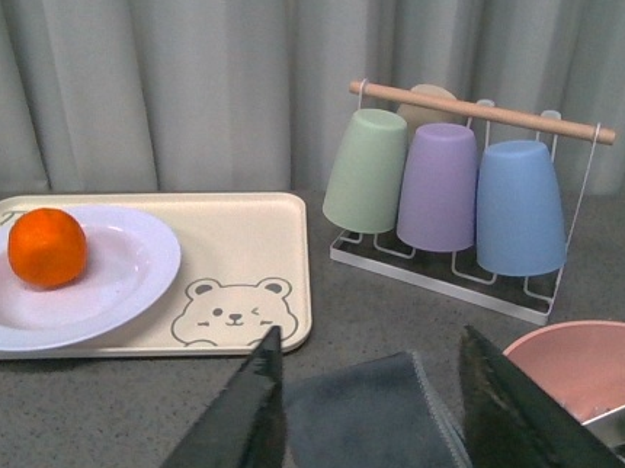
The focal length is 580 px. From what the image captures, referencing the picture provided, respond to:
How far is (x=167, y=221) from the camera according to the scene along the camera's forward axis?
0.696 meters

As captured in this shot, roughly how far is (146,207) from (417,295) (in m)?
0.356

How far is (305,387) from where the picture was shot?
0.469m

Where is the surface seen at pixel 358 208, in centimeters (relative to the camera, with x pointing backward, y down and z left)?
(-57.5, -2.6, -4.5)

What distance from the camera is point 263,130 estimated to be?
72.0 centimetres

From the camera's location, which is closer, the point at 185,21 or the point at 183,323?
the point at 183,323

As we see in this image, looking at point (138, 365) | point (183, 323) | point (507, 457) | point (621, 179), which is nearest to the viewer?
point (507, 457)

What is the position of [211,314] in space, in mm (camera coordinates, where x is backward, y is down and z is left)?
(-557, 77, 96)

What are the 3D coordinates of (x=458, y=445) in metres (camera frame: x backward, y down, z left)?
(-0.422, 0.152, -0.105)

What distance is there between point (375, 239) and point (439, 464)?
10.88 inches

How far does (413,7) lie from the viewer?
2.200 feet

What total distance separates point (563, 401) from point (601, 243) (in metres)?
0.323

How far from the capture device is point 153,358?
0.512 metres

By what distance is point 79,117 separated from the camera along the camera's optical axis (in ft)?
2.265

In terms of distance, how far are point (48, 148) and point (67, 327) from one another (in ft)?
1.062

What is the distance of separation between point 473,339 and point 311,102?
0.645m

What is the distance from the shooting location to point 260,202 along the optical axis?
2.409 feet

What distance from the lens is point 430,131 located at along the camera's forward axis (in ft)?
1.767

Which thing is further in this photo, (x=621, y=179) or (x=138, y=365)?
(x=621, y=179)

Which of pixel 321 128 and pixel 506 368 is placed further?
pixel 321 128

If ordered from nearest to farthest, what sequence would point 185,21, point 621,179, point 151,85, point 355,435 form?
point 355,435 < point 185,21 < point 151,85 < point 621,179

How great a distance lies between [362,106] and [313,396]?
1.046 feet

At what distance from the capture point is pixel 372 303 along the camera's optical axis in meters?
0.578
